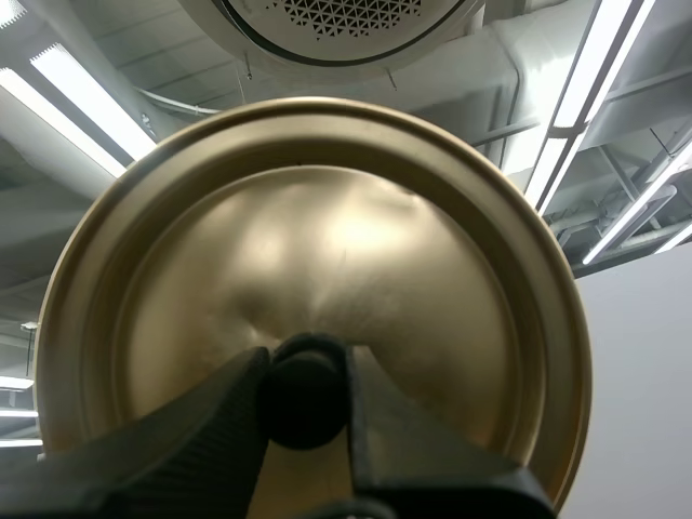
- depth from camera for the knob at <305, 396>
- 0.4 feet.
- The spot at <486, 31> — depth?
- 6.3 feet.
- What's the range from the camera to the spot at <10, 334>?
- 11.0 feet.
- Which is nearer to us in this shot, the spot at <44, 245> or the spot at <168, 67>?
- The spot at <168, 67>.
- Is the spot at <14, 295> at a shallower depth than the spot at <595, 288>? Return a boolean.
- False
- Please determine how far apart the spot at <14, 295> and the knob at <305, 396> are.
- 11.9 feet.
- Guess how far the spot at <96, 105> is from the lens.
- 5.3 feet.
- Using depth, how far is the spot at <595, 288> from the spot at <486, 31>?
- 6.0 feet.
